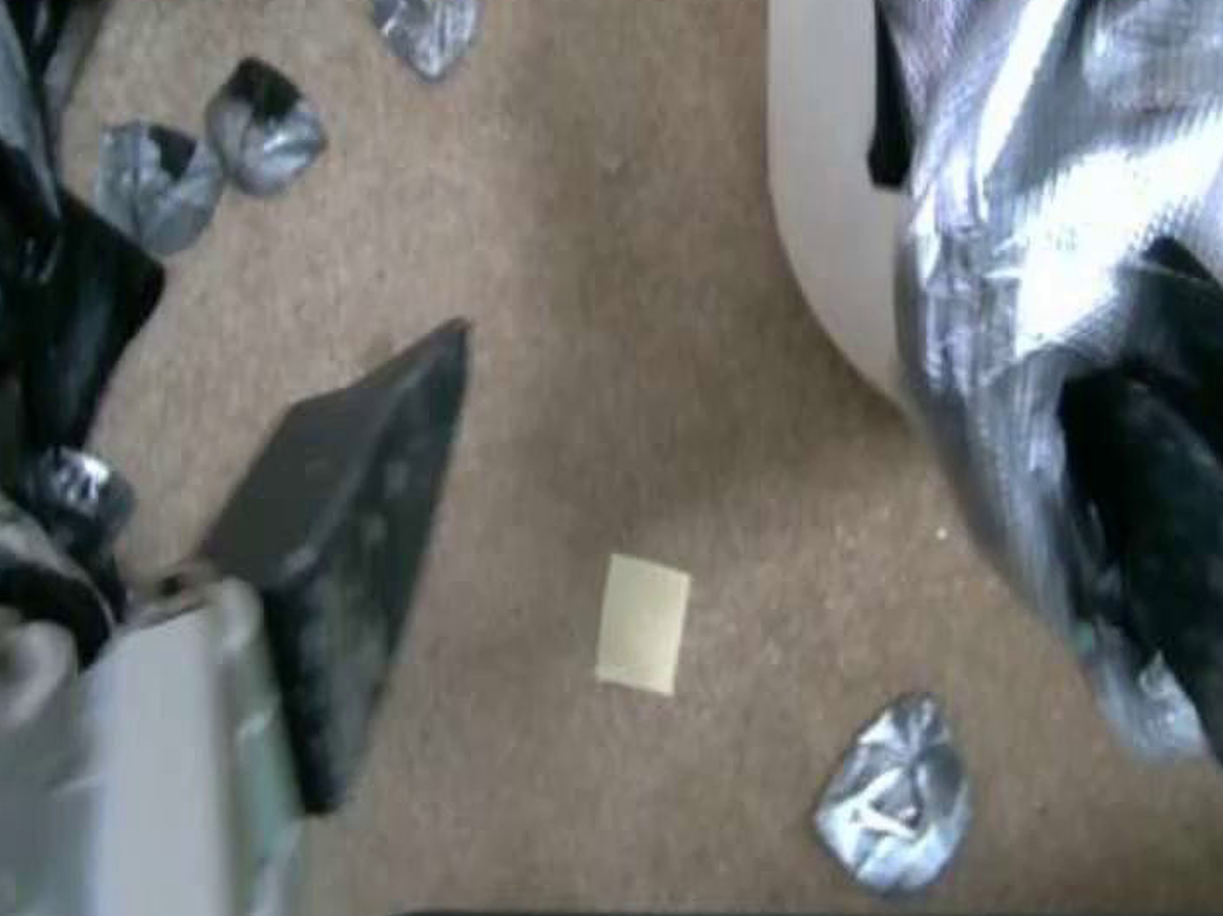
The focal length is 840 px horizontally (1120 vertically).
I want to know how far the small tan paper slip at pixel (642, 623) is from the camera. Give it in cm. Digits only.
35.5
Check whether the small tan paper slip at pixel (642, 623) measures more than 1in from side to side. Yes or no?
Yes
